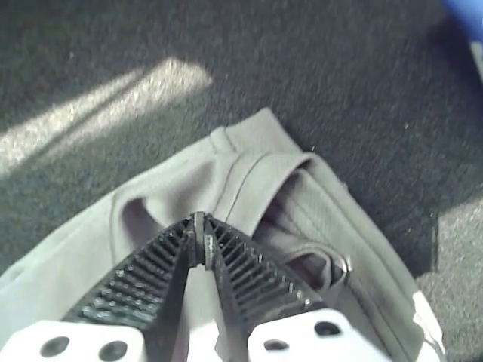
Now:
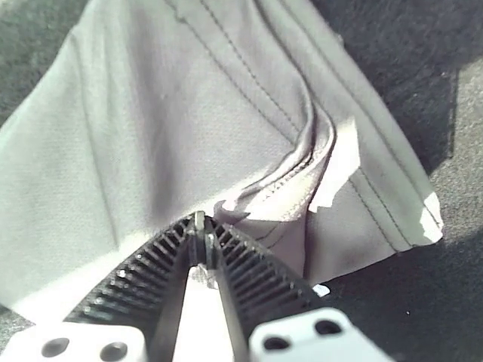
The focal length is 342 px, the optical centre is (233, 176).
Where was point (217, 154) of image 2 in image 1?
hidden
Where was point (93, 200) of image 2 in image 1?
hidden
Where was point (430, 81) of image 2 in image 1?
[421, 220]
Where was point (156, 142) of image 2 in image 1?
hidden
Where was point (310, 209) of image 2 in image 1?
hidden
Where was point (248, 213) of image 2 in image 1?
hidden
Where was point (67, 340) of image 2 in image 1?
on the gripper
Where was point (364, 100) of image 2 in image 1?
[368, 233]
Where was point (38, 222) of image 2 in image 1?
hidden
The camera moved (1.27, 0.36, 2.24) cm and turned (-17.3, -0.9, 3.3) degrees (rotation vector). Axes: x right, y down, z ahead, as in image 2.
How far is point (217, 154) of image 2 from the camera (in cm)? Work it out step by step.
Match in image 1: hidden, so can't triangulate
Depth ≈ 13.2 cm
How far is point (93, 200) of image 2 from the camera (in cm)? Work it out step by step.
Match in image 1: hidden, so can't triangulate
Depth ≈ 14.0 cm
